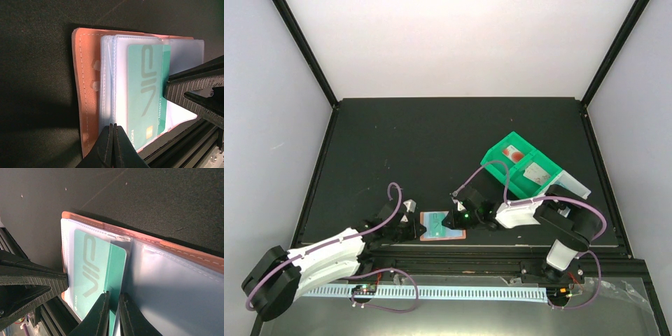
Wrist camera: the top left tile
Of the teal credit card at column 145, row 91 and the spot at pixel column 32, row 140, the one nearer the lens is the spot at pixel column 32, row 140.
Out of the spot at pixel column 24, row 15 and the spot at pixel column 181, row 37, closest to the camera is the spot at pixel column 24, row 15.
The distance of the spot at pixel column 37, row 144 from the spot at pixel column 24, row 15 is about 2.6 inches.
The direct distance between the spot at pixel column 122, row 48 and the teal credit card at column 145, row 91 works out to 1.6 inches.
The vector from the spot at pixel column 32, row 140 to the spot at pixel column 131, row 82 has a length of 2.7 inches.
